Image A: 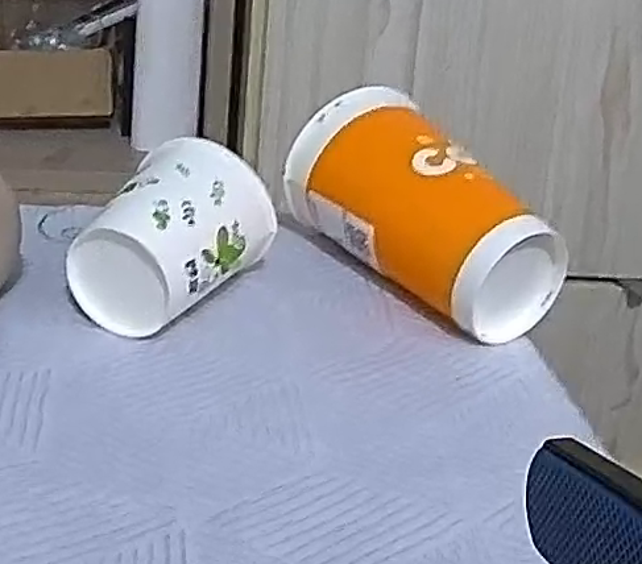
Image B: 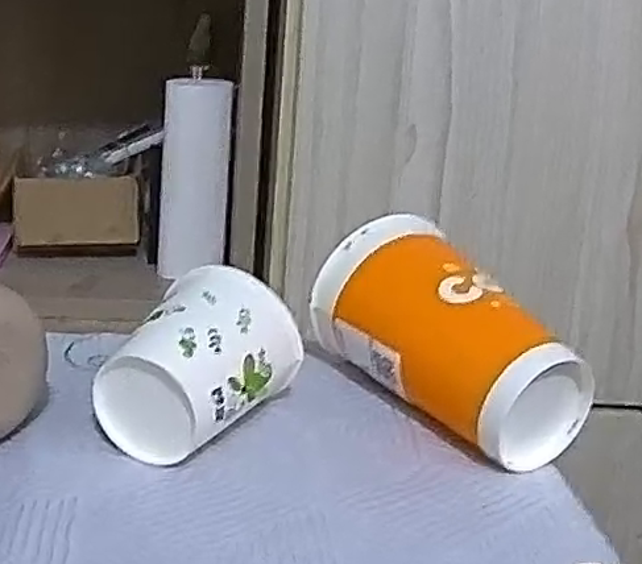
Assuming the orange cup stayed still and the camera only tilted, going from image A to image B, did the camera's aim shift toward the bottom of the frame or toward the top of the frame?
toward the top of the frame

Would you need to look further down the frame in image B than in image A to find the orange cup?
yes

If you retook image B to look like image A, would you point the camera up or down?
down

